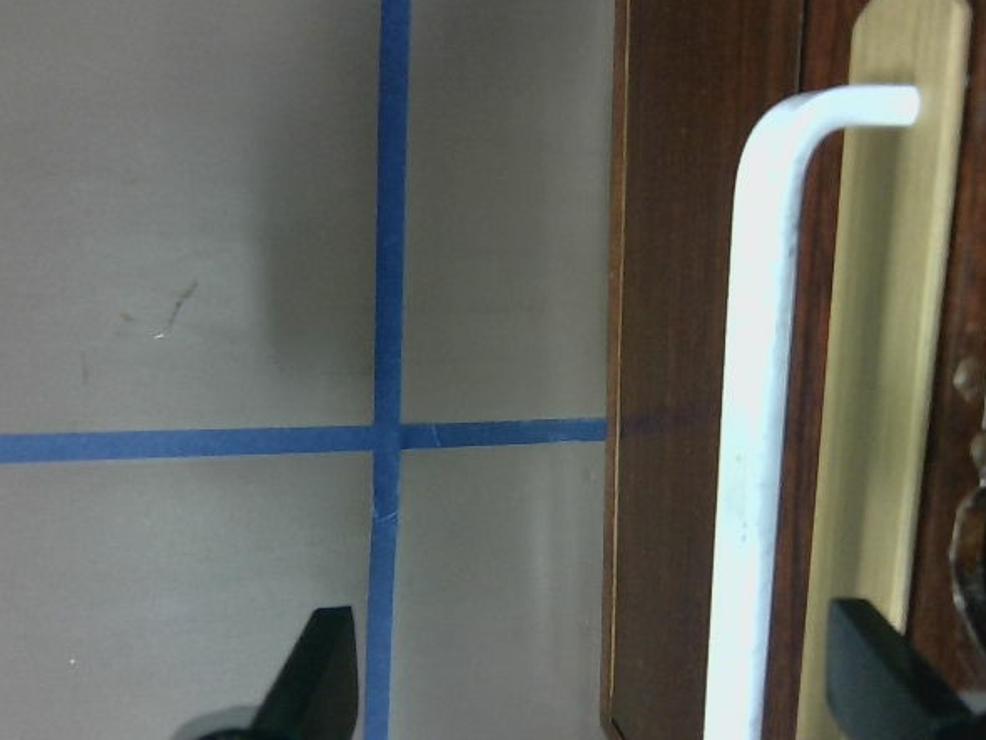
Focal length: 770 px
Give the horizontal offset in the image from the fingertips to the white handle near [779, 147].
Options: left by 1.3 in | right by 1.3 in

right by 1.3 in

